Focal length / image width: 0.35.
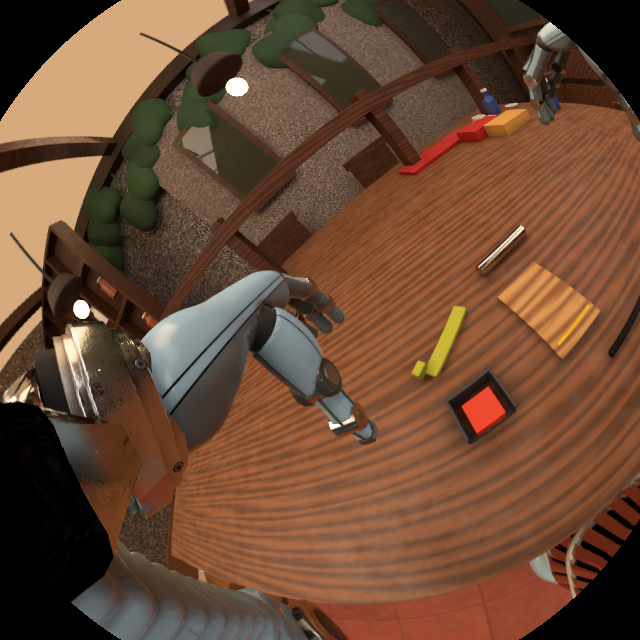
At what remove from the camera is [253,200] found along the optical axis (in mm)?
944

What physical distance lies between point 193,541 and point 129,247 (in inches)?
118.71

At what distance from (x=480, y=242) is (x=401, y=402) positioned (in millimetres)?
416

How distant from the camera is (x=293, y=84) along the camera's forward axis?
4.235ft

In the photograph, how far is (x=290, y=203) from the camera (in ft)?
6.666

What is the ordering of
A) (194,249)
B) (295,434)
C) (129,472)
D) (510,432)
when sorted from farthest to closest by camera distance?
(194,249)
(295,434)
(510,432)
(129,472)

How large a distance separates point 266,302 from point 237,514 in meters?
0.699

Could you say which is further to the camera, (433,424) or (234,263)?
(234,263)

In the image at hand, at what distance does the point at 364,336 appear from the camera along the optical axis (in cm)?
55.3

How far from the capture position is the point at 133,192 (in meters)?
1.530

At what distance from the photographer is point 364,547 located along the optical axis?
0.237 meters

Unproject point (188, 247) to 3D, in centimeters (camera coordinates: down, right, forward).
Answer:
(-83.7, -151.8, 222.8)

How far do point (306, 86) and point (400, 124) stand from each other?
1.016m

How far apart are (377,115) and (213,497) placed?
5.765 feet

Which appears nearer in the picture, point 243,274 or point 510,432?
point 510,432

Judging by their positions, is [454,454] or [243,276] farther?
[243,276]

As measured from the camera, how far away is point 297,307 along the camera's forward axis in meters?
0.233

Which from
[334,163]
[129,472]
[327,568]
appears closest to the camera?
[129,472]

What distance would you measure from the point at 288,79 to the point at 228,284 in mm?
2402

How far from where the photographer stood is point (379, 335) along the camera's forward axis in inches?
20.44

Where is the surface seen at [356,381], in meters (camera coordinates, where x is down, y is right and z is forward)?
(0.137, 0.081, 0.488)

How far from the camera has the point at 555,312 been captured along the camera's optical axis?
228mm

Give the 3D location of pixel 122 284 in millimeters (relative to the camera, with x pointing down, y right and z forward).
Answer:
(-271, -1509, 1258)
